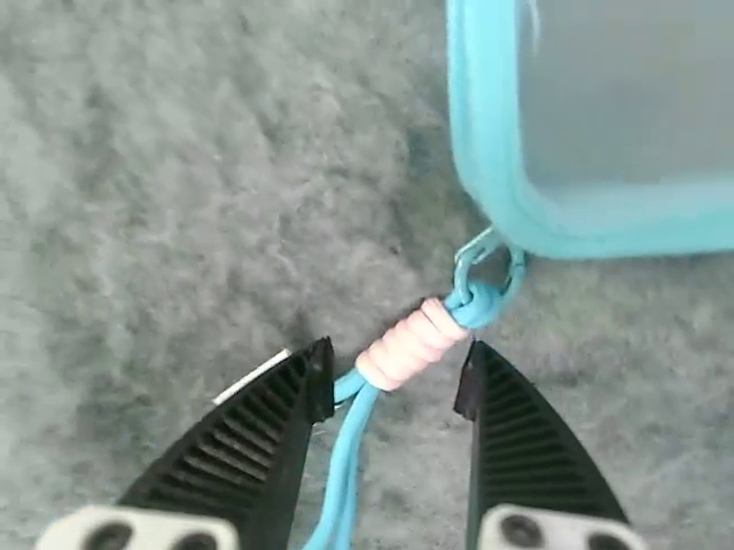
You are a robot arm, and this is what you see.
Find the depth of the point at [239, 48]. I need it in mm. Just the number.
151
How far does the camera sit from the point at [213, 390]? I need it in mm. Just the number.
178
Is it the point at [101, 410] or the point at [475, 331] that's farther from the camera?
point at [101, 410]
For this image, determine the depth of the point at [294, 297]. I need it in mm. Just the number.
166
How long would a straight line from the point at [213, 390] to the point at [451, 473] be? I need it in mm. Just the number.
85
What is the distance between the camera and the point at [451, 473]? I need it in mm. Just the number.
173
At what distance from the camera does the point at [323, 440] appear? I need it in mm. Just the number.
176
